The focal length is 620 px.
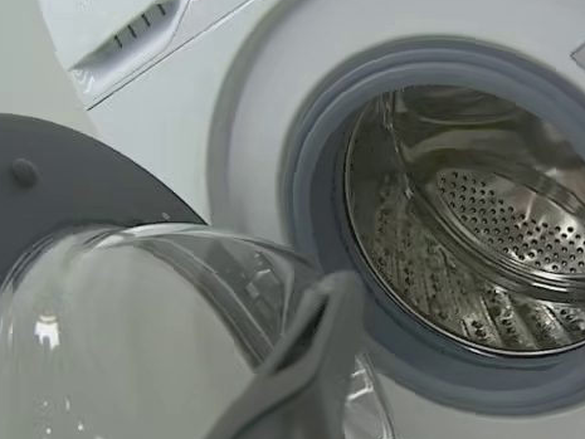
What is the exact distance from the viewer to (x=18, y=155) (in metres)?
0.38

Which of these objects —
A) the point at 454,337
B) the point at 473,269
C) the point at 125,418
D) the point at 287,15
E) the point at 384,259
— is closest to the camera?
the point at 125,418

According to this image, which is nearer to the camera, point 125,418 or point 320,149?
point 125,418

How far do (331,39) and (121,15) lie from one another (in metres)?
0.19

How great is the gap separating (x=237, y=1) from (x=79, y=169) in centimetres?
17.7

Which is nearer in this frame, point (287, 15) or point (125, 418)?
point (125, 418)

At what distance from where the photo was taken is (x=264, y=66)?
0.53 m

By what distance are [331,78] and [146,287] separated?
223 mm

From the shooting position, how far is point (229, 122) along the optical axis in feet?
1.91

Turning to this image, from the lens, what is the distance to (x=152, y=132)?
61.3cm

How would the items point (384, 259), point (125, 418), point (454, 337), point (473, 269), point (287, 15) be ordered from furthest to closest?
point (473, 269) → point (384, 259) → point (454, 337) → point (287, 15) → point (125, 418)

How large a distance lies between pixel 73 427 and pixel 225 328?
10.9 cm

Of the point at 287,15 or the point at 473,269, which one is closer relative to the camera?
the point at 287,15

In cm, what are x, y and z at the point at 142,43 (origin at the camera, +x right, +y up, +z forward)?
(-11.8, 14.5, 57.4)

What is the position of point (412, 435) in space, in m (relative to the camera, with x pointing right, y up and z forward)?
(0.117, -0.221, 0.617)

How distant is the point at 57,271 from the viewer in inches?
13.72

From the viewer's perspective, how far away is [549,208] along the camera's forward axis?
815mm

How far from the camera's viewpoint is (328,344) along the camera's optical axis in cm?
9.5

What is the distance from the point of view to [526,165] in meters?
0.80

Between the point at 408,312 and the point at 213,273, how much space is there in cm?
30.1

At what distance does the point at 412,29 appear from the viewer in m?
0.44

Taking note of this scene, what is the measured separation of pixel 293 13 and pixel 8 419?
0.33 meters

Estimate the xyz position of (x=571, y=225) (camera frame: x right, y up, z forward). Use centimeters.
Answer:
(38.2, -0.5, 80.6)
